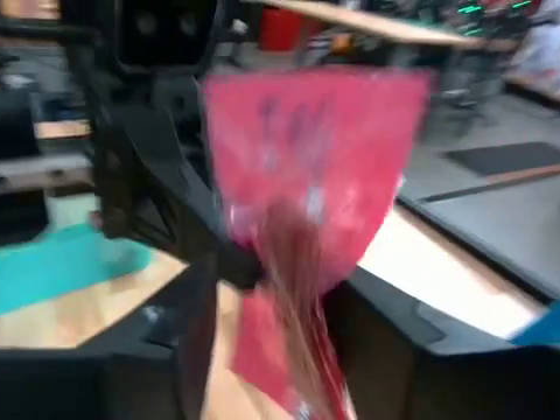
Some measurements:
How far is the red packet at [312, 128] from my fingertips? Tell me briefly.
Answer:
The red packet at [312, 128] is located 4.4 centimeters from the end effector's fingertips.
